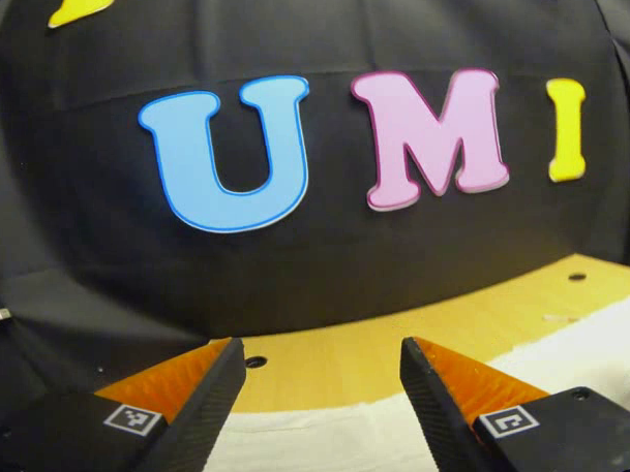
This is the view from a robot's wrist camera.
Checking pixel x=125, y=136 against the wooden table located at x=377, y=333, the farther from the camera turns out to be the wooden table located at x=377, y=333.
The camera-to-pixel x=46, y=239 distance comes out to 56 cm.
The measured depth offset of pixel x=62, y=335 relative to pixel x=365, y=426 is 15 cm.
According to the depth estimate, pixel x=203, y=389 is 10 cm from the camera.
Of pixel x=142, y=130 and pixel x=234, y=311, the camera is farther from pixel x=234, y=311.
